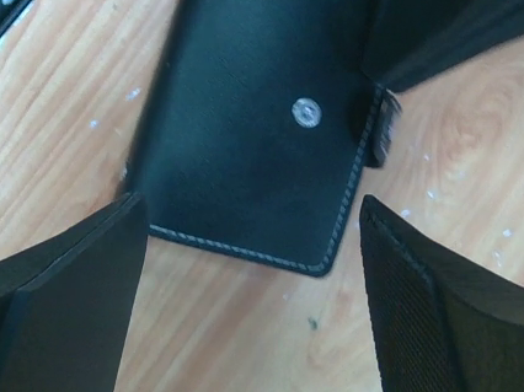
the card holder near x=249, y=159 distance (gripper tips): 0.03 meters
